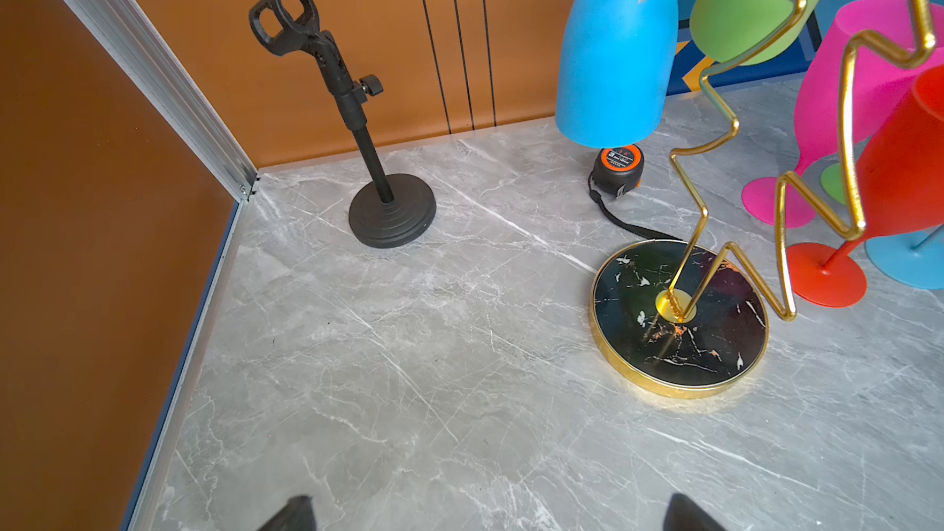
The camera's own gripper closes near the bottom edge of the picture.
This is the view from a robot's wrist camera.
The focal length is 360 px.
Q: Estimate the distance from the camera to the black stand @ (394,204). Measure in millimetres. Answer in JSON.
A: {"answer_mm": 445}
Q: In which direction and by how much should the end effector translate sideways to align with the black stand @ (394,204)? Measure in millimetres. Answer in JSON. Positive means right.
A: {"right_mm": -121}
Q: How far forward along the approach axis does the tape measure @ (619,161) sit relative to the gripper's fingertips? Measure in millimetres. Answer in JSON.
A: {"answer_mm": 388}
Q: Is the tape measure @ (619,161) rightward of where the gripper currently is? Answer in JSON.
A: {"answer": true}
